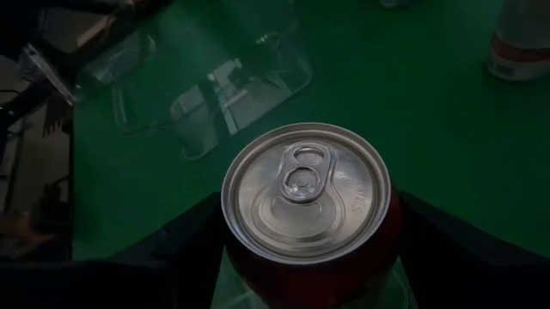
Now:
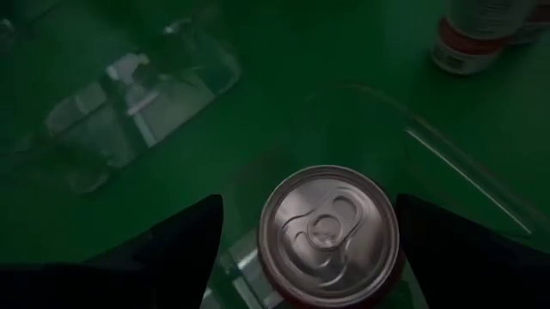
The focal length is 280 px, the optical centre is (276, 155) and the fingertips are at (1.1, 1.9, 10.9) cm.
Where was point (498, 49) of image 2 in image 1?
[546, 59]
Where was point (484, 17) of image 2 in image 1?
[532, 28]
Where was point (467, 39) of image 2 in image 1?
[515, 49]
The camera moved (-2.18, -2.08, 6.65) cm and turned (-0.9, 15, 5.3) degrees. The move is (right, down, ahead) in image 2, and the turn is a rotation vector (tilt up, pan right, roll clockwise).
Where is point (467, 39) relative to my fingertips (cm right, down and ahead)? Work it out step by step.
Same point in image 1: (515, 49)
Lens distortion: small
Without the rotation = (515, 49) rotated by (0.9, -15, -5.3) degrees = (402, 45)
Disparity in x = 402 − 467 = -65 px
Pixels from centre = 402 − 276 = 126 px
Depth = (focal length × move right − pixels from centre × move ahead) / disparity = (280 × (-2.18) − 126 × 6.65) / (-65) = (-610.4 − 837.9) / (-65) = -1448.3 / (-65) = 22.3 cm
Right of the camera ≈ 15.3 cm
Down from the camera ≈ -9.4 cm
From the fingertips = (right, down, depth) − fingertips = (15.3, -9.4, 22.3) − (1.1, 1.9, 10.9) = (14.2, -11.3, 11.4) cm
Between the fingers? no
